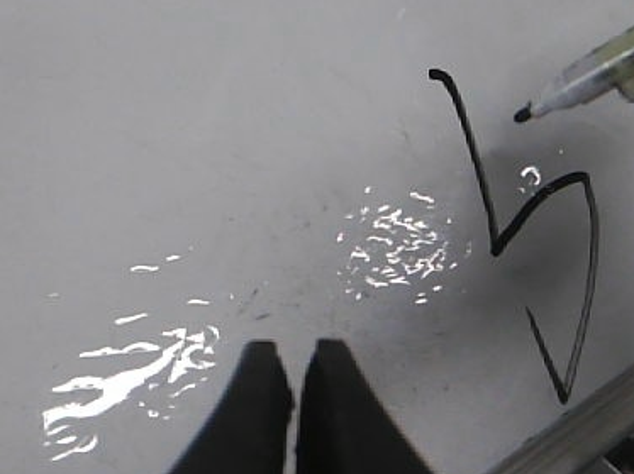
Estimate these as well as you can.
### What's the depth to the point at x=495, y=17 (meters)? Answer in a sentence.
Along the camera's viewing axis, the point at x=495, y=17 is 0.34 m out.

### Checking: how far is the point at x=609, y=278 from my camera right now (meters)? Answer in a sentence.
The point at x=609, y=278 is at a depth of 0.35 m.

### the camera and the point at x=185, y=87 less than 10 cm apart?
No.

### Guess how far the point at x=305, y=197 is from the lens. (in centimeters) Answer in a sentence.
The depth of the point at x=305, y=197 is 29 cm.

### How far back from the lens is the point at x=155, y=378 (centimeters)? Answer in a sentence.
The camera sees the point at x=155, y=378 at a depth of 25 cm.

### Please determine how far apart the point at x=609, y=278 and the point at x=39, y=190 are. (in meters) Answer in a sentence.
The real-world distance between the point at x=609, y=278 and the point at x=39, y=190 is approximately 0.23 m.

